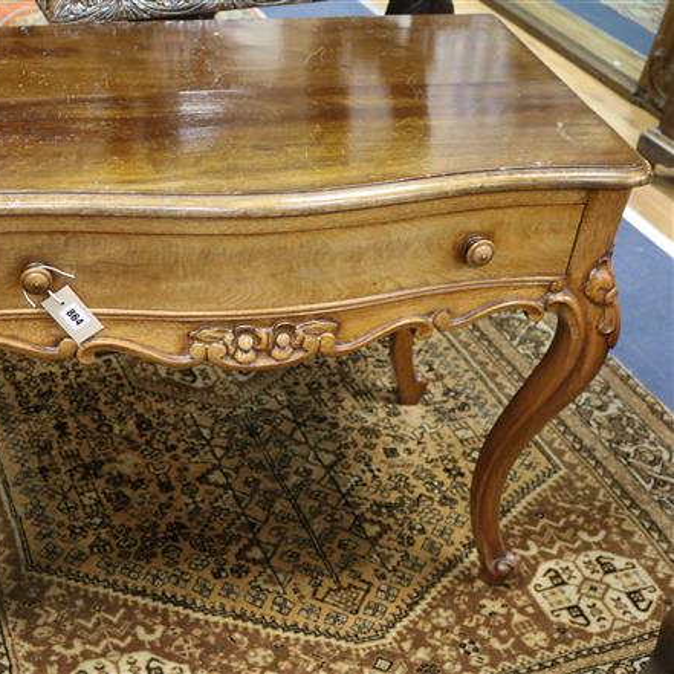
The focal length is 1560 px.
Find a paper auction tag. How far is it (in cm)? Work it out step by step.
Location: (72, 314)
Edges: (49, 294), (92, 335)
Size in pixels = sqrt((92 - 49)**2 + (335 - 294)**2) = 59 px
Actual size ~ 6.9 cm
Depth = focal length * actual size / size in pixels = 1560 * 6.9 / 59 = 182.4 cm
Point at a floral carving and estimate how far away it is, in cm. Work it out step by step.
Location: (262, 343)
Edges: (190, 349), (333, 337)
Size in pixels = sqrt((333 - 190)**2 + (349 - 337)**2) = 144 px
Actual size ~ 17.3 cm
Depth = focal length * actual size / size in pixels = 1560 * 17.3 / 144 = 187.4 cm
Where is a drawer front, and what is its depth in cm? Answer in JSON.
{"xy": [243, 265], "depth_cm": 180.1}
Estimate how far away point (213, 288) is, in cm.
181.2
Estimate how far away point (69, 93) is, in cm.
193.4
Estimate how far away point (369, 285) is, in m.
1.85
